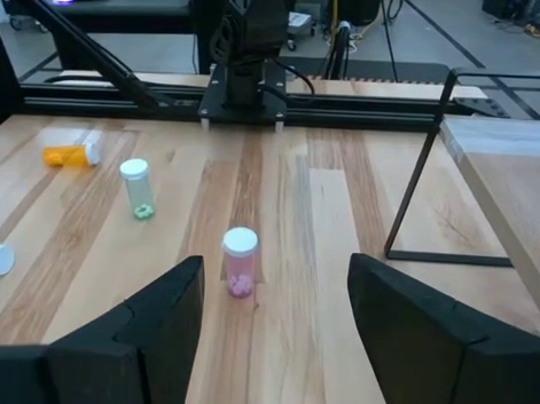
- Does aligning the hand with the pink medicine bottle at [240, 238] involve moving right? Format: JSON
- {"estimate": false}
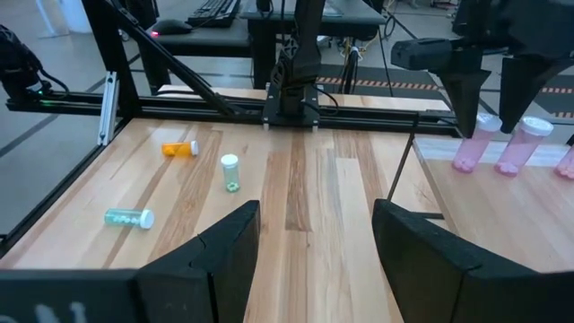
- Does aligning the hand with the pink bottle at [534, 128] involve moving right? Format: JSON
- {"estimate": true}
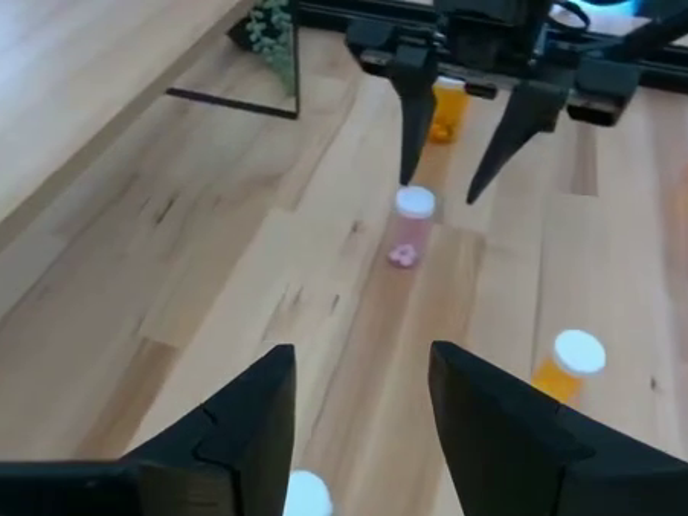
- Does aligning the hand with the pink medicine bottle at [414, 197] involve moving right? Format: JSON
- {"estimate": true}
